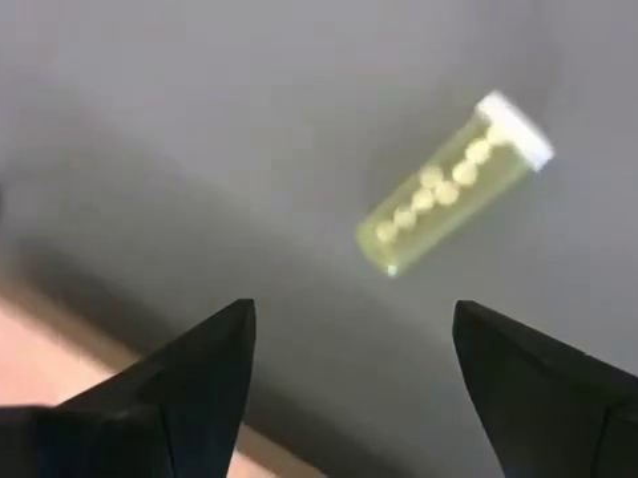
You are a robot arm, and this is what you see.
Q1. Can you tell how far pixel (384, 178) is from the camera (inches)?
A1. approximately 6.1 inches

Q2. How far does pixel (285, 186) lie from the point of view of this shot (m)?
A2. approximately 0.163 metres

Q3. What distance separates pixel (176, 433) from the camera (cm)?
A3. approximately 6.0 centimetres

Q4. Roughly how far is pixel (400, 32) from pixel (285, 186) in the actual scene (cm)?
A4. approximately 6.6 centimetres

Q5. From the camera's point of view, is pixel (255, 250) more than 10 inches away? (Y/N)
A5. N

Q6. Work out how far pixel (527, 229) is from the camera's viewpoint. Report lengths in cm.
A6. approximately 15.4 centimetres

